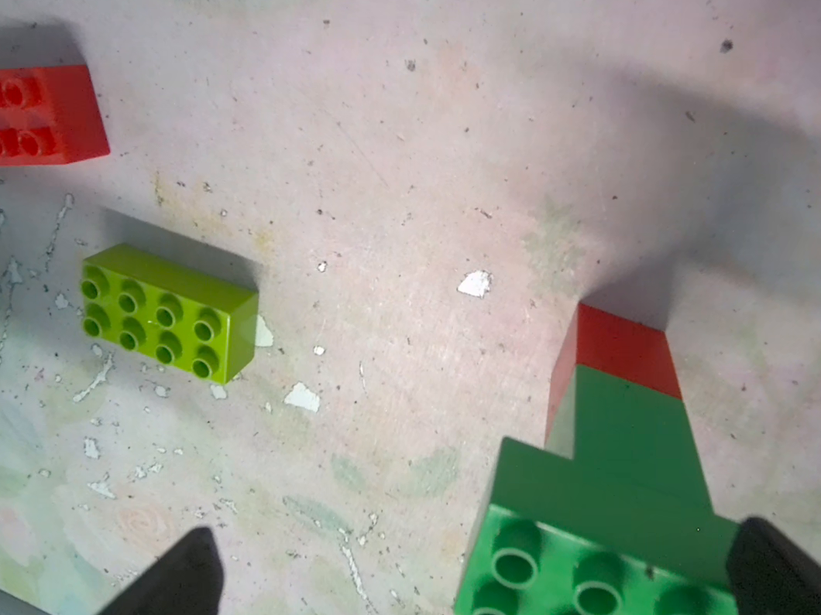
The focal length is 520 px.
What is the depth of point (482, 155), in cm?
17.9
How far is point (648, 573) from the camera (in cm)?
9.6
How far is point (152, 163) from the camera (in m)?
0.208
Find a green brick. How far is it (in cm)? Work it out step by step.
Position in the image: (176, 315)
Opposite edges: (82, 281), (254, 344)
Size in the image = √((254 - 82)² + (344 - 281)²) = 183 px
Actual size ≈ 7.0 cm
Distance = focal length × actual size / size in the image = 520 × 7.0 / 183 = 19.9 cm
